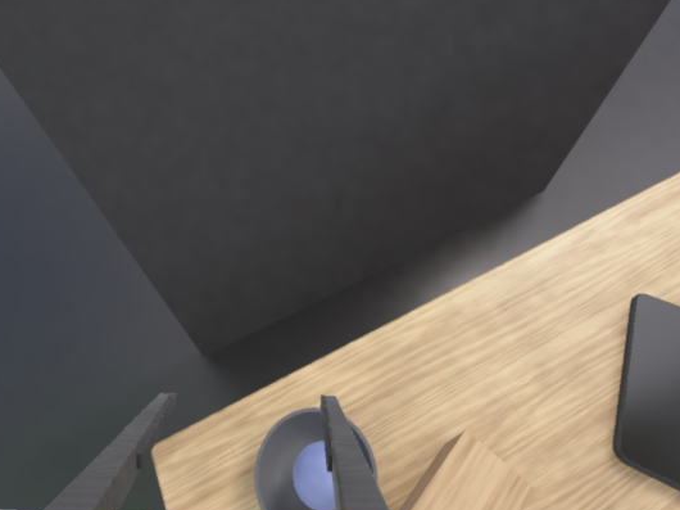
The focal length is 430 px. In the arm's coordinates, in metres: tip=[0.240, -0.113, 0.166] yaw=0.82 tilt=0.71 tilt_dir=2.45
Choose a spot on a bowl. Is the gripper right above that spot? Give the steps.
Bowl: at (280, 469)
Spot straight below the gripper: (287, 466)
Error right in the image ~ -0.006 m
Error up in the image ~ -0.003 m
Image right, in the arm's axes = (cos(yaw), sin(yaw)) = (cos(0.82), sin(0.82)) = (0.682, 0.731)
Image up, in the arm's axes = (-sin(yaw), cos(yaw)) = (-0.731, 0.682)
Move = error right * image right + error up * image up = -0.006 * (0.682, 0.731) + (-0.003) * (-0.731, 0.682) = (-0.002, -0.006) m
Target = tip + move = (0.240, -0.113) + (-0.002, -0.006) = (0.238, -0.119) m
Length of the move = sqrt((-0.002)**2 + (-0.006)**2) = 0.006 m
Lined up (within 0.02 m)? 0.006 < 0.02, so yes
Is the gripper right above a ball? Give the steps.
Ball: at (314, 478)
Spot straight below the gripper: (287, 466)
Error right in the image ~ 0.021 m
Error up in the image ~ -0.011 m
Image right, in the arm's axes = (cos(yaw), sin(yaw)) = (cos(0.82), sin(0.82)) = (0.682, 0.731)
Image up, in the arm's axes = (-sin(yaw), cos(yaw)) = (-0.731, 0.682)
Move = error right * image right + error up * image up = 0.021 * (0.682, 0.731) + (-0.011) * (-0.731, 0.682) = (0.022, 0.008) m
Target = tip + move = (0.240, -0.113) + (0.022, 0.008) = (0.262, -0.105) m
Length of the move = sqrt(0.022**2 + 0.008**2) = 0.023 m
Lined up (within 0.02 m)? 0.023 >= 0.02, so no
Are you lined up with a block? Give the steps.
Block: at (466, 490)
Spot straight below the gripper: (287, 466)
Error right in the image ~ 0.115 m
Error up in the image ~ -0.017 m
Image right, in the arm's axes = (cos(yaw), sin(yaw)) = (cos(0.82), sin(0.82)) = (0.682, 0.731)
Image up, in the arm's axes = (-sin(yaw), cos(yaw)) = (-0.731, 0.682)
Move = error right * image right + error up * image up = 0.115 * (0.682, 0.731) + (-0.017) * (-0.731, 0.682) = (0.091, 0.072) m
Target = tip + move = (0.240, -0.113) + (0.091, 0.072) = (0.331, -0.041) m
Length of the move = sqrt(0.091**2 + 0.072**2) = 0.116 m
Lined up (within 0.02 m)? 0.116 >= 0.02, so no
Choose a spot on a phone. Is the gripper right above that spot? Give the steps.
Phone: at (661, 395)
Spot straight below the gripper: (287, 466)
Error right in the image ~ 0.293 m
Error up in the image ~ 0.050 m
Image right, in the arm's axes = (cos(yaw), sin(yaw)) = (cos(0.82), sin(0.82)) = (0.682, 0.731)
Image up, in the arm's axes = (-sin(yaw), cos(yaw)) = (-0.731, 0.682)
Move = error right * image right + error up * image up = 0.293 * (0.682, 0.731) + 0.050 * (-0.731, 0.682) = (0.163, 0.248) m
Target = tip + move = (0.240, -0.113) + (0.163, 0.248) = (0.403, 0.135) m
Length of the move = sqrt(0.163**2 + 0.248**2) = 0.297 m
Lined up (within 0.02 m)? 0.297 >= 0.02, so no
